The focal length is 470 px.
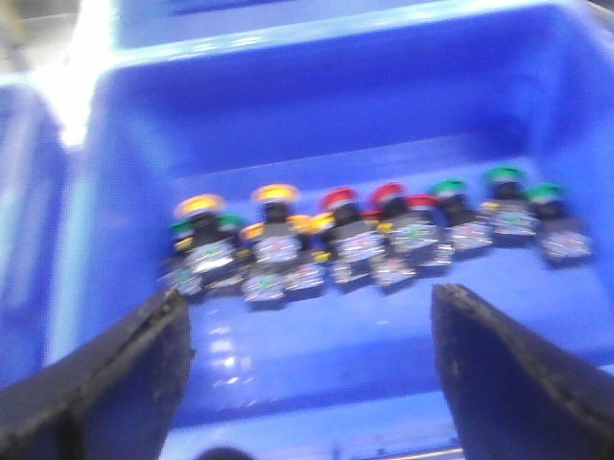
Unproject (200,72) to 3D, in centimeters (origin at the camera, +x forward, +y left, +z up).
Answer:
(41.6, 9.4, 12.0)

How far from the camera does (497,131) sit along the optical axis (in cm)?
53.4

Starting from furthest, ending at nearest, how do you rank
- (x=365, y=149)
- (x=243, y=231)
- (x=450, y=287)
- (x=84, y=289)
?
(x=365, y=149), (x=243, y=231), (x=84, y=289), (x=450, y=287)

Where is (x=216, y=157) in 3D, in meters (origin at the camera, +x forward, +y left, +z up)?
(0.509, 0.099, 0.055)

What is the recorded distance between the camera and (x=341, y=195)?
434mm

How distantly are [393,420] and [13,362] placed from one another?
0.793 feet

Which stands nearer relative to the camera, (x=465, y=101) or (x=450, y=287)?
(x=450, y=287)

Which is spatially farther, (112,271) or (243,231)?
(243,231)

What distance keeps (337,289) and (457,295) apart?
348 mm

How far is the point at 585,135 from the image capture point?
41.6 cm

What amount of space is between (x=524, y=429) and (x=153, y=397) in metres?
0.068

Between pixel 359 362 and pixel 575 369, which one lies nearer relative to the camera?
pixel 575 369

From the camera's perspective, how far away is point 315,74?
435 mm

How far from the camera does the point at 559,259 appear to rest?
0.424 meters

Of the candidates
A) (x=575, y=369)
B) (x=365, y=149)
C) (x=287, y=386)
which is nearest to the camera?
(x=575, y=369)

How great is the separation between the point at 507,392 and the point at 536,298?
0.388 m

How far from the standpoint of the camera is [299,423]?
0.790 ft

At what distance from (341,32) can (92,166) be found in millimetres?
230

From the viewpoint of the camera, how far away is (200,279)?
16.30 inches

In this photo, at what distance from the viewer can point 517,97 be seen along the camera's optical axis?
497mm

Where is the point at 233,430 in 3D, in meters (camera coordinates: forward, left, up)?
(0.242, 0.038, -0.113)

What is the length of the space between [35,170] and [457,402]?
1.190ft

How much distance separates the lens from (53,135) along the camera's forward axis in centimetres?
40.3
